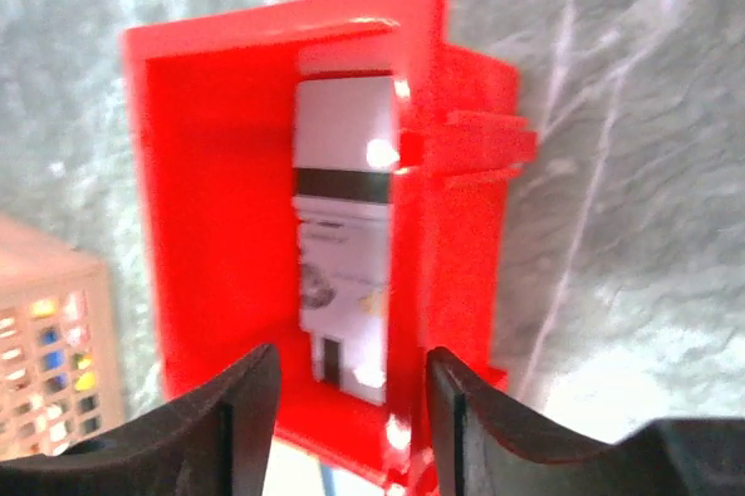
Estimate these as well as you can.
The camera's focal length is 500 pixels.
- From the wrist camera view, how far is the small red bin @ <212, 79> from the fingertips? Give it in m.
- It's 0.114 m.
